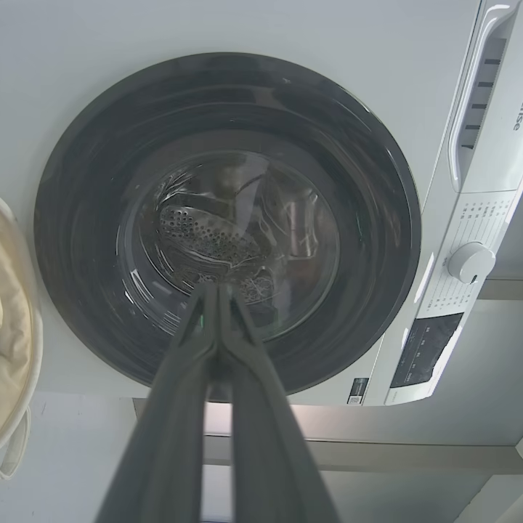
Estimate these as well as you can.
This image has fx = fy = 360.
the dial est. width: 59 mm
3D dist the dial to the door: 526 mm
